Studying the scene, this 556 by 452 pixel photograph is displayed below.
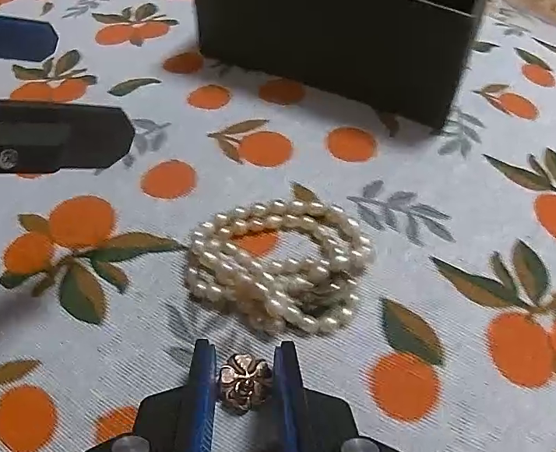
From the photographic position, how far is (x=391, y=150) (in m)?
0.190

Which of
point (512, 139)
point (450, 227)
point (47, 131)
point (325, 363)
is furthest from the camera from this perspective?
point (512, 139)

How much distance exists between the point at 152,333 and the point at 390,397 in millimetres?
71

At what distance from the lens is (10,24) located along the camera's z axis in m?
0.162

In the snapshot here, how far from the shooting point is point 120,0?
286 millimetres

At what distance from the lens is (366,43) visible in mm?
185

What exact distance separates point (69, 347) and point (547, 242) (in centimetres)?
17.0

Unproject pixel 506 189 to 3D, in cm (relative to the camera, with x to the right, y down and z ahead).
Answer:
(9.2, -1.5, 17.8)

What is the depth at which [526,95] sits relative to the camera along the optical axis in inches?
8.79

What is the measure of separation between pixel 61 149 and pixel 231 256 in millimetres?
61

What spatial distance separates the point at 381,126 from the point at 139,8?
17.8 centimetres

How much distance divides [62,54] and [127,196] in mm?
129

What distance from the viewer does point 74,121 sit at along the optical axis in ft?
0.376

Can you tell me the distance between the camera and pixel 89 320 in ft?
0.450

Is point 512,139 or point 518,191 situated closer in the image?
point 518,191

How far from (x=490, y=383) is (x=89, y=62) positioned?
0.235 metres

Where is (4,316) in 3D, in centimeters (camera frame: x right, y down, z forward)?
(-8.9, 2.9, 13.6)

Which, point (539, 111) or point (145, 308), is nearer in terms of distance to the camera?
point (145, 308)

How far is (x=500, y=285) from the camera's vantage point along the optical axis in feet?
0.489

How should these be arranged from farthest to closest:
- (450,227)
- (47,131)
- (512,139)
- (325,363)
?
(512,139)
(450,227)
(325,363)
(47,131)

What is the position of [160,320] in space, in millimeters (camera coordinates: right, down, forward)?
(-35, 28, 139)

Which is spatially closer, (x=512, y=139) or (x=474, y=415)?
(x=474, y=415)

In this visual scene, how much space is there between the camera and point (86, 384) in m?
0.124
